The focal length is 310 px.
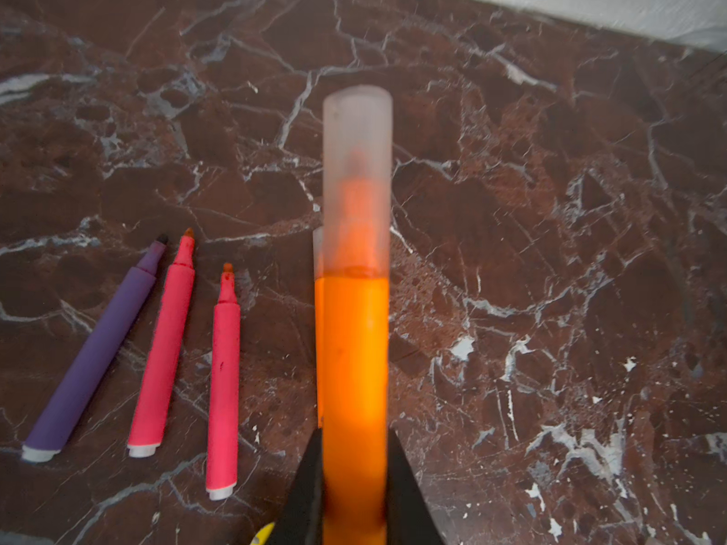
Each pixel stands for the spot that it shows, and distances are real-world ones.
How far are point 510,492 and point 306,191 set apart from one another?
24.5 cm

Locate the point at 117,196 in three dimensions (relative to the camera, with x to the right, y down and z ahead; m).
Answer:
(-0.164, -0.047, 0.201)

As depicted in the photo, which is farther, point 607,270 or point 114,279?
point 607,270

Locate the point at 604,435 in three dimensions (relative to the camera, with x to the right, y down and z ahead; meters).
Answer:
(0.184, 0.117, 0.242)

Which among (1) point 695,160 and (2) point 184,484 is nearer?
(2) point 184,484

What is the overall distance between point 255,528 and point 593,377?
0.266 m

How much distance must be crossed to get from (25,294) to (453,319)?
0.272 metres

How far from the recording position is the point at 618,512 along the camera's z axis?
0.227 m

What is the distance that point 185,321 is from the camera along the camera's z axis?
0.605ft

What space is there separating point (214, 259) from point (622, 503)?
334 millimetres

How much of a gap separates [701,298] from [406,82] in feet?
1.157

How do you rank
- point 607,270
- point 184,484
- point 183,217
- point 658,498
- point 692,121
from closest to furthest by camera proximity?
point 184,484 → point 183,217 → point 658,498 → point 607,270 → point 692,121

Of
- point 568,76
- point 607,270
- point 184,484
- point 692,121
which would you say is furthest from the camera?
point 692,121

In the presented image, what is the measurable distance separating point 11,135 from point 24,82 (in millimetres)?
41

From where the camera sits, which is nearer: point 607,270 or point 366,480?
point 366,480

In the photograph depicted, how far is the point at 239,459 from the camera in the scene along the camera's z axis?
0.580ft

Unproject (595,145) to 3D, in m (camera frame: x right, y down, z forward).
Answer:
(0.252, -0.129, 0.341)

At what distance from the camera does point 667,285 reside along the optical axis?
0.306 meters

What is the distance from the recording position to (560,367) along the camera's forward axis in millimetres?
249

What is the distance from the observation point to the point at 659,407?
0.263 m

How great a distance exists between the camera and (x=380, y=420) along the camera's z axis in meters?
0.062

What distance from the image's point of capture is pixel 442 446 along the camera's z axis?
0.684 feet

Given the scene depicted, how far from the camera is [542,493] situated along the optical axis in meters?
0.217
